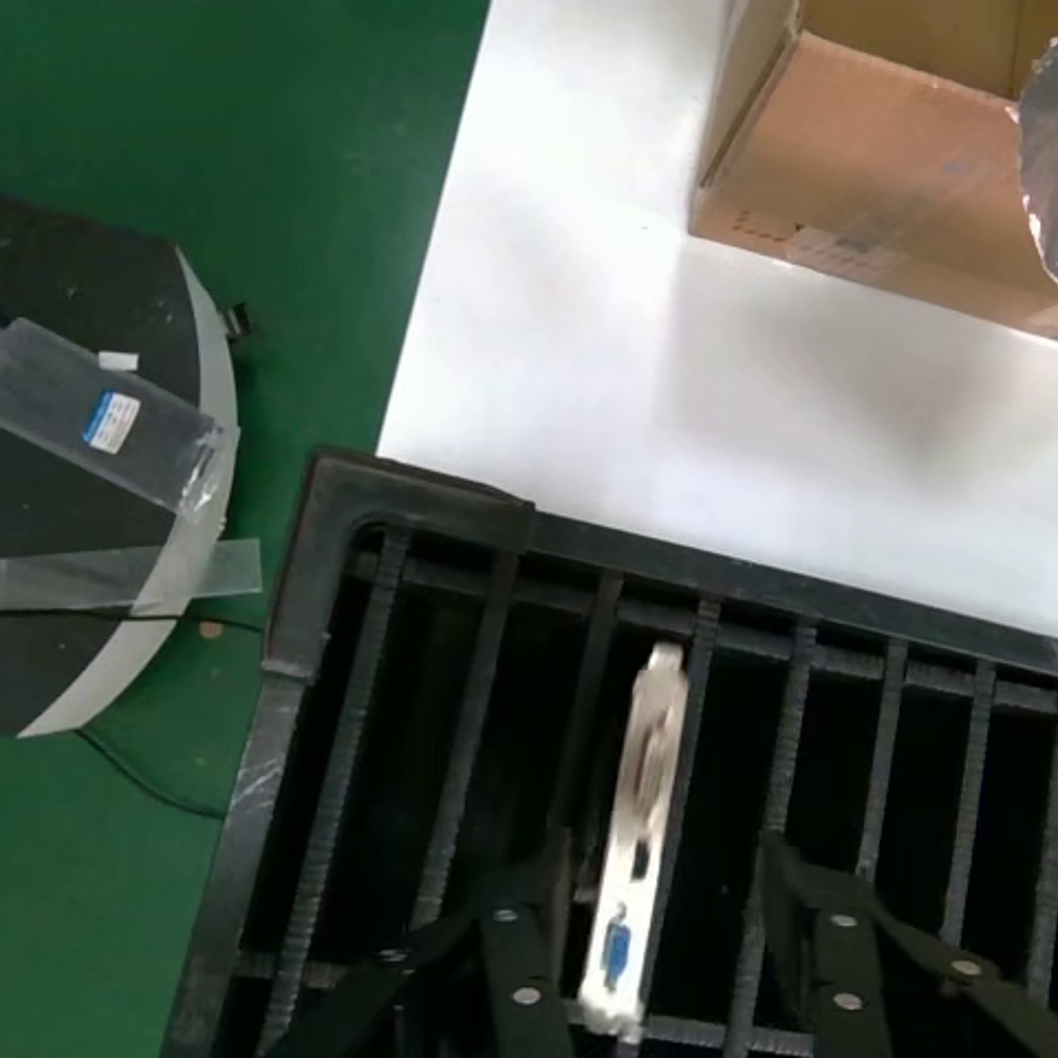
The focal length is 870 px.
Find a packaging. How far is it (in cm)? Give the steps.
Pixel: (31, 384)
Edges: (71, 460), (114, 373)
Apparent size = sqrt((114 - 71)**2 + (460 - 373)**2) = 97 px
Physical size ~ 9.2 cm
Distance from the camera = focal length * physical size / apparent size = 870 * 9.2 / 97 = 82.5 cm
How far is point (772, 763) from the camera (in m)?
0.330
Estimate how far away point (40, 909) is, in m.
0.981
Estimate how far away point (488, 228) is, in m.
0.461
